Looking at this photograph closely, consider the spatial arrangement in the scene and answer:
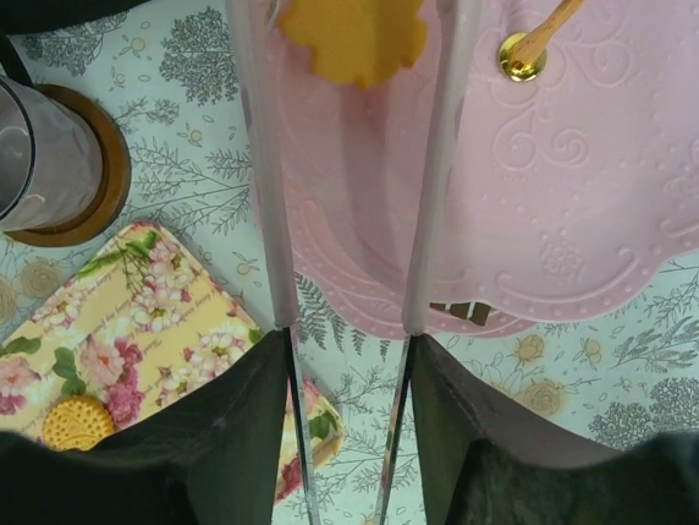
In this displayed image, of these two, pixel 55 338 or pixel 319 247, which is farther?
pixel 55 338

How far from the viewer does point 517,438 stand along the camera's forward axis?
7.3 cm

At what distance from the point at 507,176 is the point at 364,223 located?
45 millimetres

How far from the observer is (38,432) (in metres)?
0.379

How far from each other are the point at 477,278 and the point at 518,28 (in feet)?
0.245

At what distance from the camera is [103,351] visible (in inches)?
14.75

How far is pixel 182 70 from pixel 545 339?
12.38 inches

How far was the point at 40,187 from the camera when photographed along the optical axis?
0.938 ft

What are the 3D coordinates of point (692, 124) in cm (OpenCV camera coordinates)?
(10.1, -4.1, 15.5)

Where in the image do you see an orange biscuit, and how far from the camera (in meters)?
(354, 28), 0.117 meters

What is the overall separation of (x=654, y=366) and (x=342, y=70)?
1.167 ft

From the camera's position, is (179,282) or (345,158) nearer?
(345,158)

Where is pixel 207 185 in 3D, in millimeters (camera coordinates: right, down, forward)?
(-99, -53, 369)

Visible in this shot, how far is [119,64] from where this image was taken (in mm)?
364

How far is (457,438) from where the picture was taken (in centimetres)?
7.8

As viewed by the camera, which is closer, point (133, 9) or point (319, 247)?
point (319, 247)

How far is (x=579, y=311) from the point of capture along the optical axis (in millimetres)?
153

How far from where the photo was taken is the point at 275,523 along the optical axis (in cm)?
38.8
